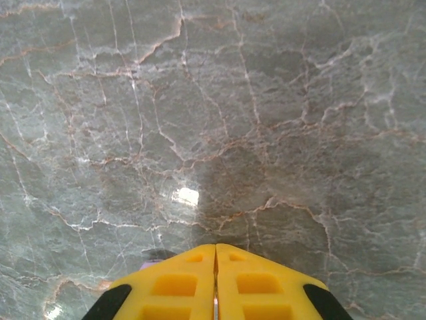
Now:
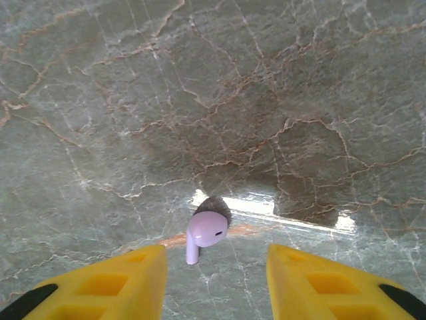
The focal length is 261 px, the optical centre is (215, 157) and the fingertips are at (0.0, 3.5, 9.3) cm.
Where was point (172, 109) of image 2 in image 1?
[142, 149]
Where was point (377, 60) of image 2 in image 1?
[387, 163]
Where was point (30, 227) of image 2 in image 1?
out of view
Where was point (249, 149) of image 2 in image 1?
[222, 216]
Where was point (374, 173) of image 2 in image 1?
[353, 278]
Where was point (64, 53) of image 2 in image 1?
[25, 50]
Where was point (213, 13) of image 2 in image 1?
[212, 56]
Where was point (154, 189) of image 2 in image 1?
[106, 228]
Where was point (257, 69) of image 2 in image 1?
[249, 135]
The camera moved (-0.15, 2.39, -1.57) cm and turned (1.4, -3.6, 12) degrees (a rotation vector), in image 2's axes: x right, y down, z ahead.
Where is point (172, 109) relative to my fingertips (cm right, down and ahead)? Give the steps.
Same point in image 1: (142, 149)
Lens distortion: small
With the camera's turn undone = (142, 149) rotated by (-1.4, 3.6, -12) degrees = (160, 169)
Parallax in y = 169 - 109 = 60 px
Pixels from centre = 169 - 157 = 12 px
Depth = (focal length × move down - pixels from centre × move ahead) / parallax = (261 × 2.39 - 12 × (-1.57)) / 60 = (623.79 - (-18.84)) / 60 = 642.63 / 60 = 10.7 cm
Right of the camera = (x - centre x) × depth / focal length = (172 - 215) × 10.7 / 261 = -1.8 cm
Down from the camera = (y - centre y) × depth / focal length = (109 - 157) × 10.7 / 261 = -2.0 cm
Offset = (right, down, depth) - fingertips = (-1.8, -2.0, 10.7) - (0.0, 3.5, 9.3) = (-1.8, -5.5, 1.4) cm
Is that point where the fingertips would close? no
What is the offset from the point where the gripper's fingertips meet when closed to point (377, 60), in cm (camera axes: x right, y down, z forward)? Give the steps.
Same point in image 1: (387, 163)
Lens distortion: small
With the camera's turn undone = (387, 163) rotated by (-1.4, 3.6, -12) degrees = (409, 130)
Parallax in y = 130 - 60 = 70 px
Pixels from centre = 130 - 157 = -27 px
Depth = (focal length × move down - pixels from centre × move ahead) / parallax = (261 × 2.39 - (-27) × (-1.57)) / 70 = (623.79 - 42.39) / 70 = 581.4 / 70 = 8.3 cm
Right of the camera = (x - centre x) × depth / focal length = (377 - 215) × 8.3 / 261 = 5.2 cm
Down from the camera = (y - centre y) × depth / focal length = (60 - 157) × 8.3 / 261 = -3.1 cm
Offset = (right, down, depth) - fingertips = (5.2, -3.1, 8.3) - (0.0, 3.5, 9.3) = (5.2, -6.6, -1.0) cm
Is that point where the fingertips would close? no
